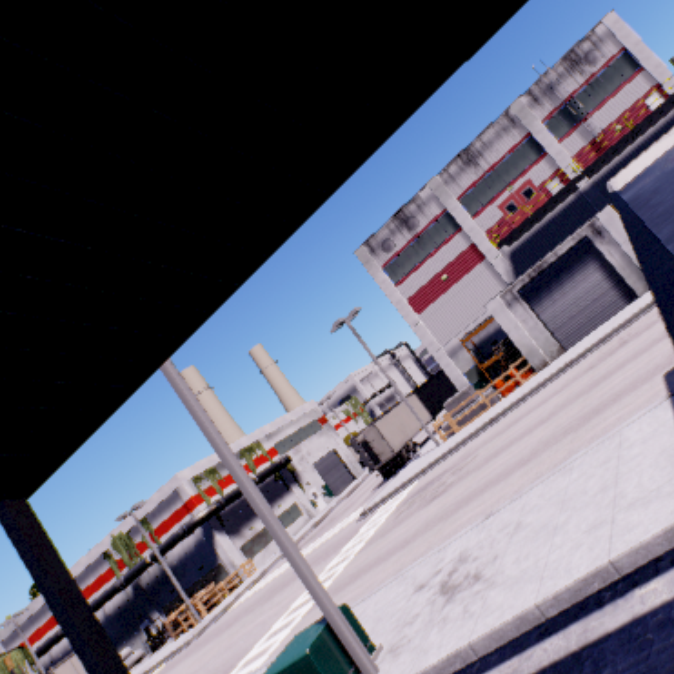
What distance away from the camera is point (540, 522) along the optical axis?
10761 mm

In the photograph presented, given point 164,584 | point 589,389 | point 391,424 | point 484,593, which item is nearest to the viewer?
point 484,593

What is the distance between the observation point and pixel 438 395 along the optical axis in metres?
51.5

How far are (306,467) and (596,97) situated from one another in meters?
49.3

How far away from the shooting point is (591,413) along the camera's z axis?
1621 cm

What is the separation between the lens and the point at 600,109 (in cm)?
3471

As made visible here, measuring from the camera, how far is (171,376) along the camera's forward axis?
37.6 feet

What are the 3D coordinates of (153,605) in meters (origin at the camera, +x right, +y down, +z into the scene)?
(-16.17, 24.26, 61.01)

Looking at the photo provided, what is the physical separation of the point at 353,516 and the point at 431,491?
588 inches

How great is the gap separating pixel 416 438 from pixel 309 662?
174 feet

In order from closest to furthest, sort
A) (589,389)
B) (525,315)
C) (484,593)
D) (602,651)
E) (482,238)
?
(602,651) < (484,593) < (589,389) < (525,315) < (482,238)

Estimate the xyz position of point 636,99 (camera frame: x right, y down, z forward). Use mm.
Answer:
(19345, -15367, 33494)

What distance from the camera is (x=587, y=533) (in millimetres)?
8749

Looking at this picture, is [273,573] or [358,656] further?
[273,573]

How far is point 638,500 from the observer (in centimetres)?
834

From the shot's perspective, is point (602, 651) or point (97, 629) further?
point (97, 629)

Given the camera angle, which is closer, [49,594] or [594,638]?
[594,638]

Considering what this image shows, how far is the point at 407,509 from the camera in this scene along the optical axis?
2541cm

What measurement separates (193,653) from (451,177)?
109 ft

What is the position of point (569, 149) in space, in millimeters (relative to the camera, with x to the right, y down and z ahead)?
(15713, -12652, 36163)

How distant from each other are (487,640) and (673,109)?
35.9 meters

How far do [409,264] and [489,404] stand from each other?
14.0 m

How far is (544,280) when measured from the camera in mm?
31453
